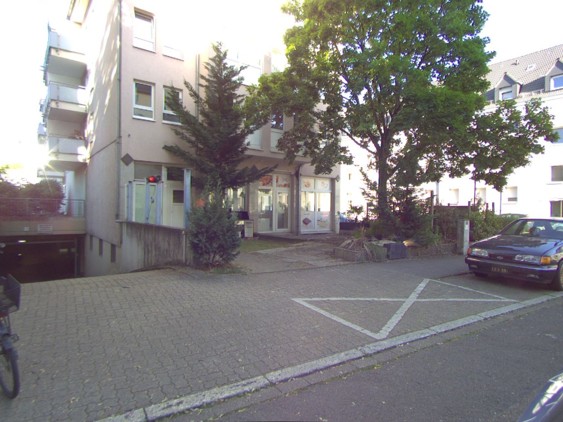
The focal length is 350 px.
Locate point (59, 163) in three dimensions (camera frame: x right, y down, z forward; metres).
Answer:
(-13.20, -2.70, 20.66)

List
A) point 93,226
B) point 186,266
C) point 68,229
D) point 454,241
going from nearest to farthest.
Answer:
point 186,266 → point 454,241 → point 93,226 → point 68,229

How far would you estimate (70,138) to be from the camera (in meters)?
19.0

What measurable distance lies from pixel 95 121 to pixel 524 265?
1862cm

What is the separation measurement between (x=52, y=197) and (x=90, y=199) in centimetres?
397

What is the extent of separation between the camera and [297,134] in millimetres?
10797

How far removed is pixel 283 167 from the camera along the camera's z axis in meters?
18.0

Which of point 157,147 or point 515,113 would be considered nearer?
point 515,113

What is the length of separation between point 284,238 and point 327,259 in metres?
5.18

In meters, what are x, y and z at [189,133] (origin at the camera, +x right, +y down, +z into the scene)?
(-3.25, -2.63, 12.28)

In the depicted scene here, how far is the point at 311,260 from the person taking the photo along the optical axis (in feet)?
29.7

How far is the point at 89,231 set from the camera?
19.1 metres

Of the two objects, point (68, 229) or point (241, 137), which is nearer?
point (241, 137)

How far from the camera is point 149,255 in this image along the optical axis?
10.4 m

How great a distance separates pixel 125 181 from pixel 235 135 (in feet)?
15.3

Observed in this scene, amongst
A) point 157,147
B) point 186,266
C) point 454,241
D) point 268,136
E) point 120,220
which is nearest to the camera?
point 186,266

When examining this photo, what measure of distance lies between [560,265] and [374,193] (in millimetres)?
4798

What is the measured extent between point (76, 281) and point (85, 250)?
2.03 m

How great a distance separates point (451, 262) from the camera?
9497 millimetres

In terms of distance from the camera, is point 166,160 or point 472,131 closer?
point 472,131

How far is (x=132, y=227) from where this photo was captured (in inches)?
471

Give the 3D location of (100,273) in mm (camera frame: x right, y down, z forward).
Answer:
(-8680, 2878, 16725)

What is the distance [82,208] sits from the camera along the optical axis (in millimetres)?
21200
